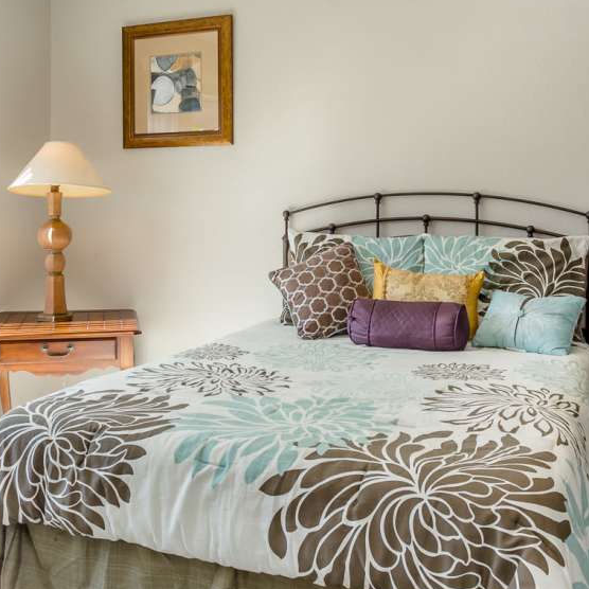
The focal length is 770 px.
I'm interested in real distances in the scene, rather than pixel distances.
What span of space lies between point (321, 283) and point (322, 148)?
0.85 m

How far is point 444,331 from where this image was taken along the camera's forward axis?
261 centimetres

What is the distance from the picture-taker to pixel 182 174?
12.5 feet

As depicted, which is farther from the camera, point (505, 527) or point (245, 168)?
point (245, 168)

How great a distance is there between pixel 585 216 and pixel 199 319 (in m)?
1.84

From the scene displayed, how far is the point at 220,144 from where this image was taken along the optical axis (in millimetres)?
3703

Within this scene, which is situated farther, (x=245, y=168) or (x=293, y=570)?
(x=245, y=168)

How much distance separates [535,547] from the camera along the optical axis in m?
1.34

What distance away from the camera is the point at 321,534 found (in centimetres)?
148

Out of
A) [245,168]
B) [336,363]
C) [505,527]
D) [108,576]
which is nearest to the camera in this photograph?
[505,527]

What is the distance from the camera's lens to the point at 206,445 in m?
1.64

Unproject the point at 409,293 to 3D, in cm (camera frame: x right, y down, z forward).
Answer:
(42, -1, 286)

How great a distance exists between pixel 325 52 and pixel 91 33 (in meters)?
1.33

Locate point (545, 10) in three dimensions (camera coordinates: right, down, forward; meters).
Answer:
(1.03, -1.17, 3.11)

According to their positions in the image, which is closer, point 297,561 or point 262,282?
point 297,561

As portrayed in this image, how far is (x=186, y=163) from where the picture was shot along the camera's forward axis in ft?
12.5

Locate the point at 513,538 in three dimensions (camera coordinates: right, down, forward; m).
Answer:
(0.36, 0.40, 1.35)

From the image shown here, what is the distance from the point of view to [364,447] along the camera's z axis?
1.61 metres

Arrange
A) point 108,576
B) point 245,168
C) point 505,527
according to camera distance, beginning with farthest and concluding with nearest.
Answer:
point 245,168, point 108,576, point 505,527

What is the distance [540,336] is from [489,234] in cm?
76

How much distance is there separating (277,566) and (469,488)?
1.29ft

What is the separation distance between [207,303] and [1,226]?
3.63 feet

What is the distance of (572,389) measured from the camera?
2150mm
